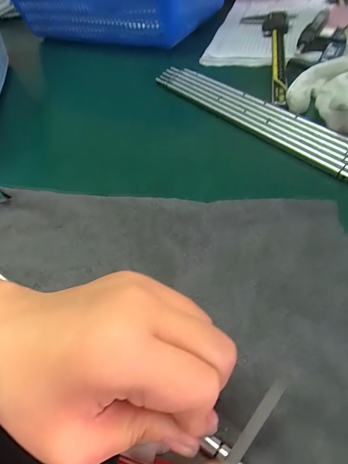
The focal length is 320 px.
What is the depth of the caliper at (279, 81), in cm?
40.0
